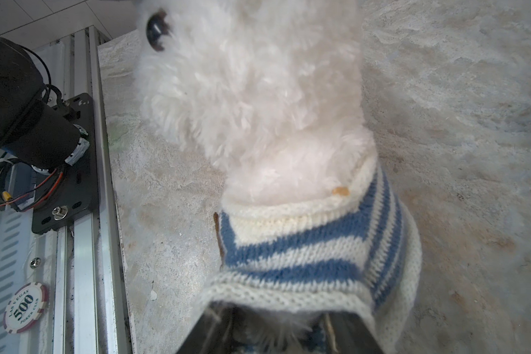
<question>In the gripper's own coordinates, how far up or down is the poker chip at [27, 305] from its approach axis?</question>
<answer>Down: 13.1 cm</answer>
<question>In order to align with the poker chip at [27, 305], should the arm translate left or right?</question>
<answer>Left</answer>
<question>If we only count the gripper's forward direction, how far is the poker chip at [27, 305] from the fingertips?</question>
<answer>8.5 cm</answer>
